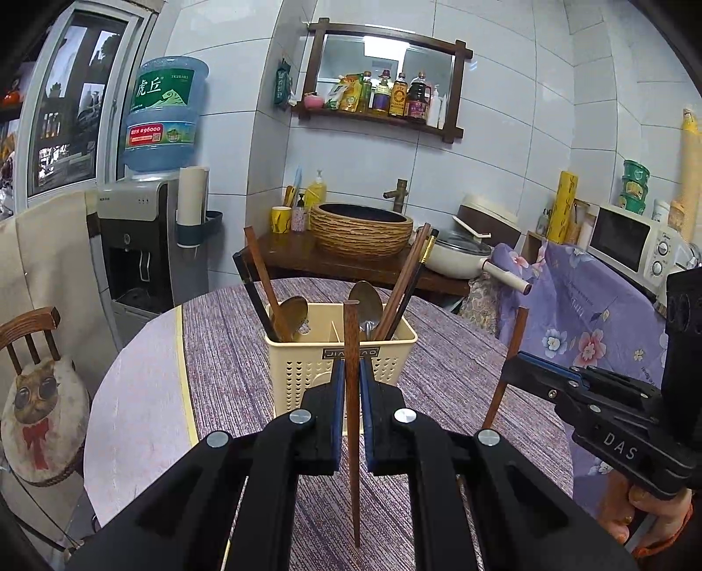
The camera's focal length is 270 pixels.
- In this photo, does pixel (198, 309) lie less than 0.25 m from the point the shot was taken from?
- No
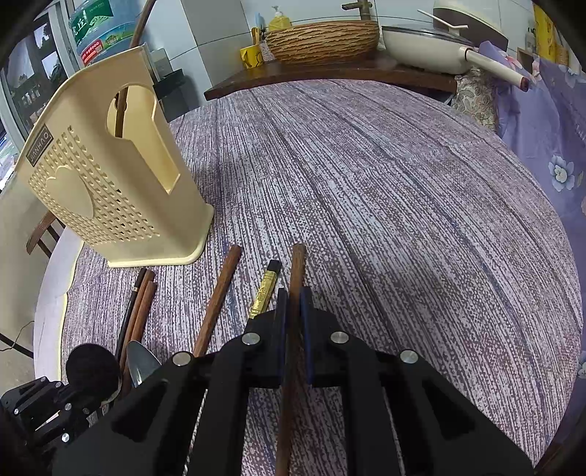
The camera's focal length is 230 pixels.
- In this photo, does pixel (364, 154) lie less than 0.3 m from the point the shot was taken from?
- Yes
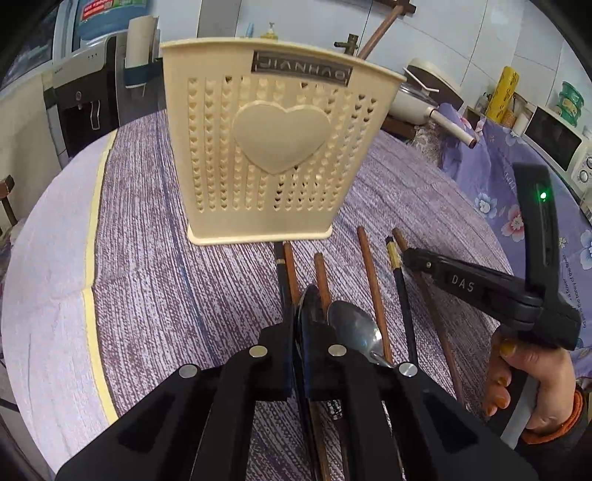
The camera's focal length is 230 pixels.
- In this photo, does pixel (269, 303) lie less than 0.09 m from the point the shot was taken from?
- No
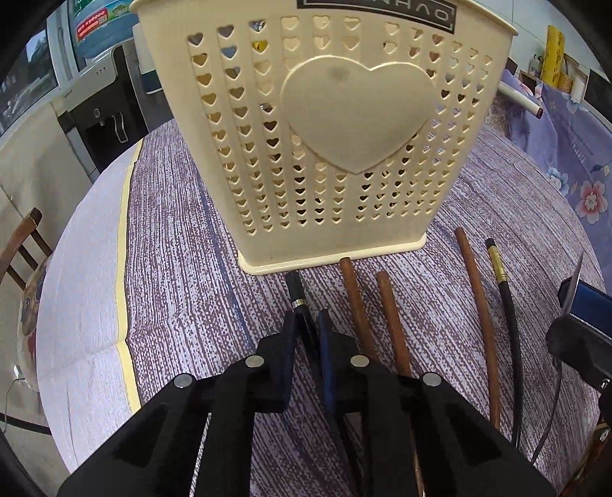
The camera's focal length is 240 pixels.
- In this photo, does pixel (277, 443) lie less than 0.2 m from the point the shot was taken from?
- Yes
